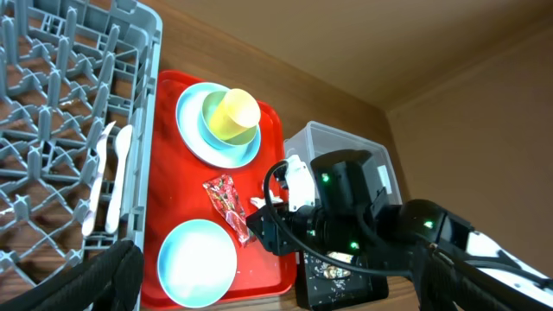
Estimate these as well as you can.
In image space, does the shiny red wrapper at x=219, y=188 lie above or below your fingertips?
above
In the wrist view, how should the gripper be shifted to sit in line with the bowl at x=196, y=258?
12.4 cm to the left, then 25.9 cm down
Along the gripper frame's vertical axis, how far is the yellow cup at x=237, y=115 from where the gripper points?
7.8 cm down
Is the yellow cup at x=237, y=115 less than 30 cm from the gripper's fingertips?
no
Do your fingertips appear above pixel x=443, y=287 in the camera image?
yes
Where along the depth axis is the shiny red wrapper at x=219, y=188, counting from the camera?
approximately 50.4 cm
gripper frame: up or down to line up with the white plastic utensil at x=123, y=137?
down
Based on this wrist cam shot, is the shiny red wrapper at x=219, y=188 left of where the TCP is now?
yes
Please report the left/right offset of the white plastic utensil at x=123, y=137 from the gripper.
21.9 cm to the left
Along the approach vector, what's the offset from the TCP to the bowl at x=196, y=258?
approximately 24.6 cm
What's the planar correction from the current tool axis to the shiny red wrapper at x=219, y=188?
10.2 cm to the left, then 20.2 cm down
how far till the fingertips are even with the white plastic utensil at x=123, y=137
approximately 29.9 cm
